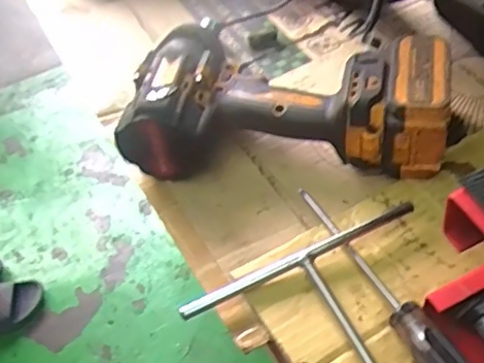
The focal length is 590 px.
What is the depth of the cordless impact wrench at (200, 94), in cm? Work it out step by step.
Edge pixels: (123, 110), (450, 108)
True span across the line of sight ≈ 29.5 cm
Apparent span = √((450 - 123)² + (110 - 108)²) = 327 px
Distance = focal length · true span / apparent span = 590 · 29.5 / 327 = 53.2 cm
